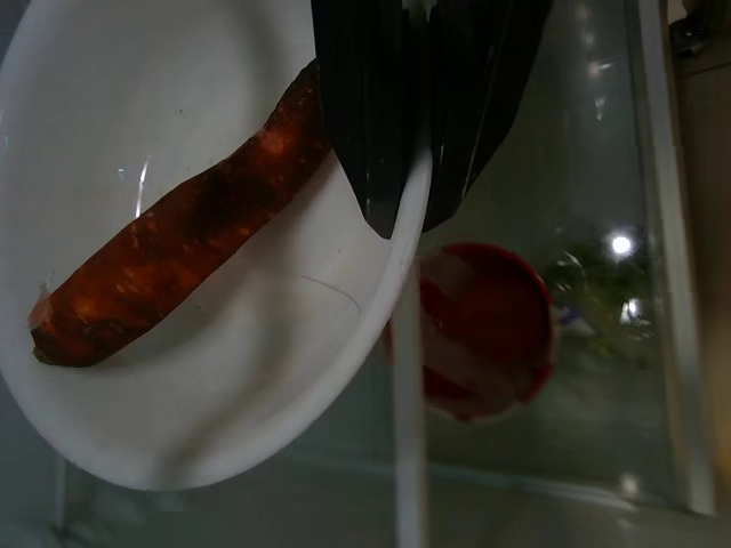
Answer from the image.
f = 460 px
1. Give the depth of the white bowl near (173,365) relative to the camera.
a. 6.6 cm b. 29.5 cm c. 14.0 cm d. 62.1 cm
c. 14.0 cm
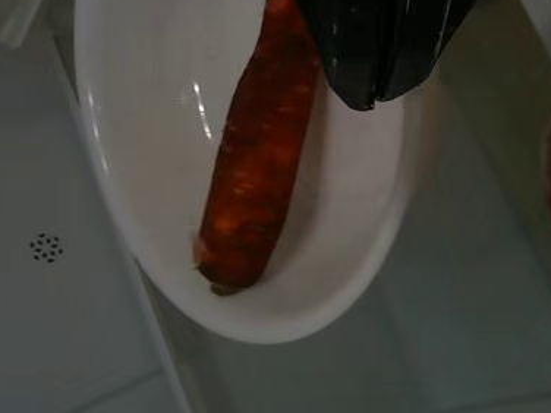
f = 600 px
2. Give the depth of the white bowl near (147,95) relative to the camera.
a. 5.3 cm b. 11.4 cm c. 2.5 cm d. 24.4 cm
d. 24.4 cm
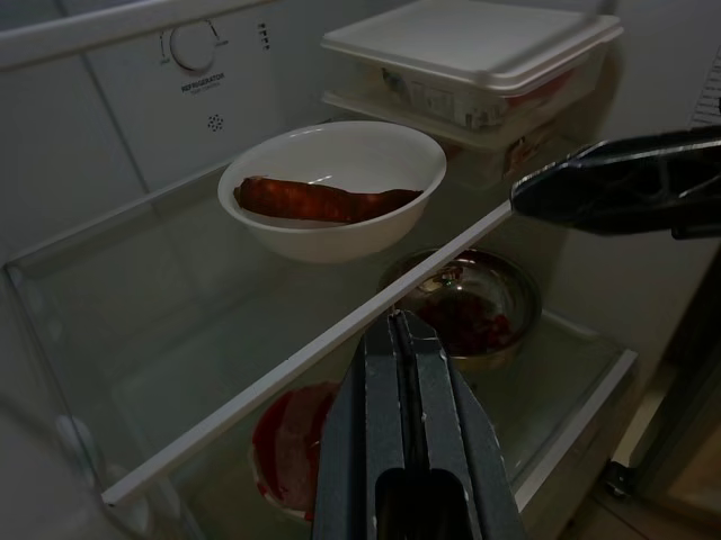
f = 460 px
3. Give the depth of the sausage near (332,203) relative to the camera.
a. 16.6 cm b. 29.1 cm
b. 29.1 cm
